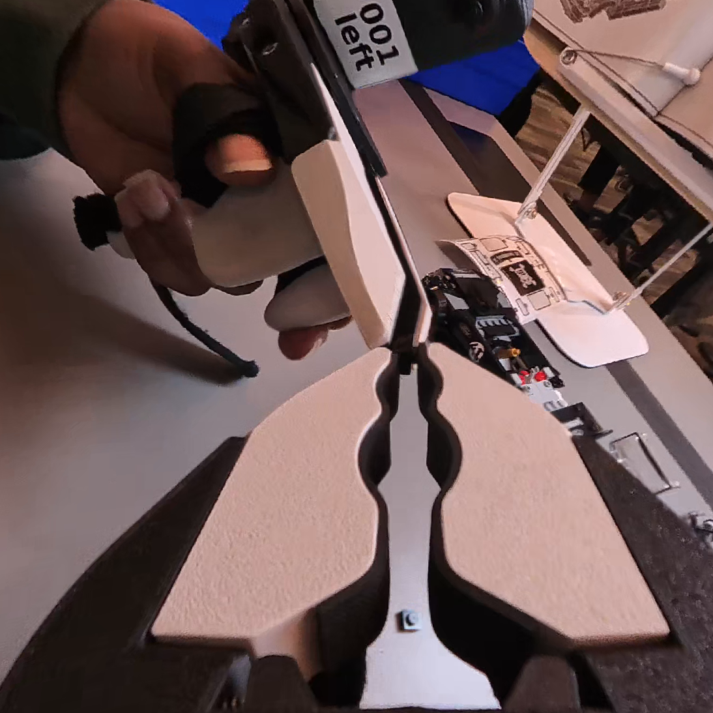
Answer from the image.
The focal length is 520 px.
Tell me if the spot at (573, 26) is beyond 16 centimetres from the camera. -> yes
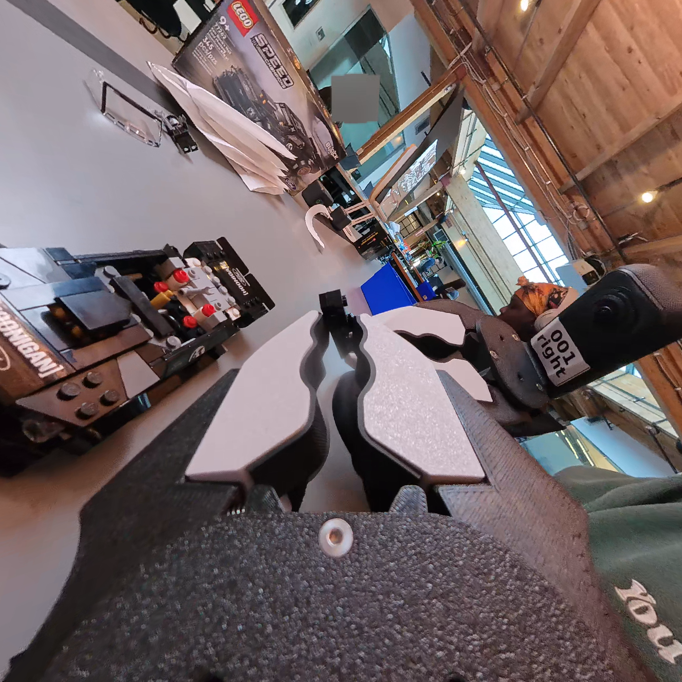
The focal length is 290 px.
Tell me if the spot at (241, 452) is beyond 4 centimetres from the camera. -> yes
